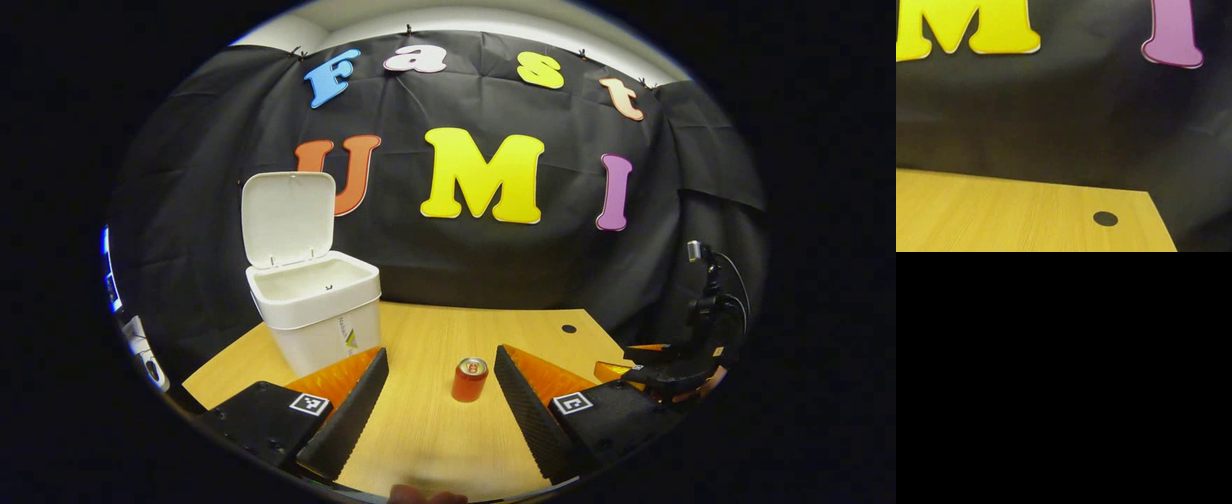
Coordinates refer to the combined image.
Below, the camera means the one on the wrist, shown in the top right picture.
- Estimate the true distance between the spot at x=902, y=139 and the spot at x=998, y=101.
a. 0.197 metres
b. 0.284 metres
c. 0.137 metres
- b
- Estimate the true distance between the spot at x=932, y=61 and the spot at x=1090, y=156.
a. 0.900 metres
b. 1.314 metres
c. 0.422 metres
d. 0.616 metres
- c
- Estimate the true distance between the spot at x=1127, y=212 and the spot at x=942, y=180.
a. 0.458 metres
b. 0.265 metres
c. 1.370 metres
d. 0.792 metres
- a
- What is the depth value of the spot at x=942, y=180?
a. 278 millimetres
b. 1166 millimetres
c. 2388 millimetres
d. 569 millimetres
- d
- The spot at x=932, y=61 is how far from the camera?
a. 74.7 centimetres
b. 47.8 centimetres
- b
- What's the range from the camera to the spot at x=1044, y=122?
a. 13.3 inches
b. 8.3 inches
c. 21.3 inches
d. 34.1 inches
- c
